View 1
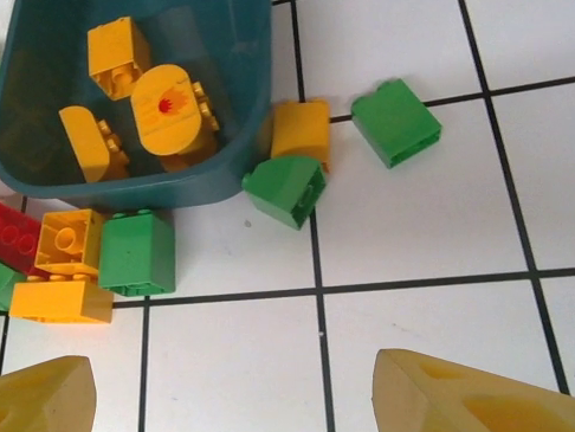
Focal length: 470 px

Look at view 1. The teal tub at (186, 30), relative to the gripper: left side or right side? left
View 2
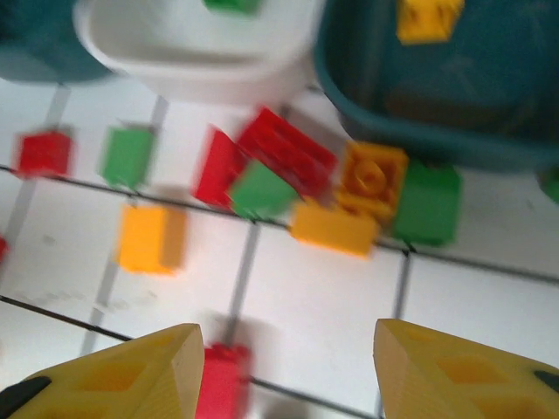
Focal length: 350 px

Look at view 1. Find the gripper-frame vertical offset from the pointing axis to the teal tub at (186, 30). up 3.6 cm
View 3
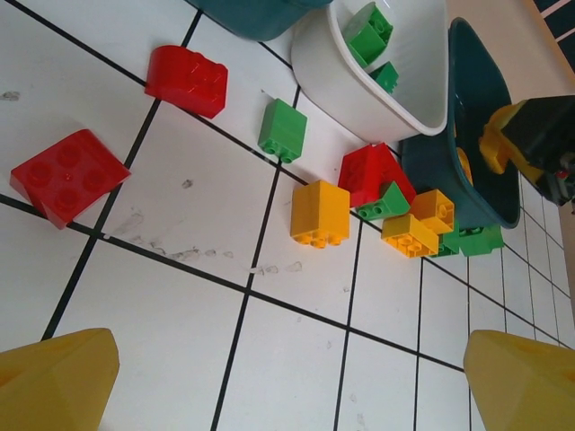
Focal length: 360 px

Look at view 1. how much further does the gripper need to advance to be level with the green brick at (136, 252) approx. 14.5 cm
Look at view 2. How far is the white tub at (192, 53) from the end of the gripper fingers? approx. 25.1 cm
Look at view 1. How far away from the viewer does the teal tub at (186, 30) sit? approx. 33.2 cm
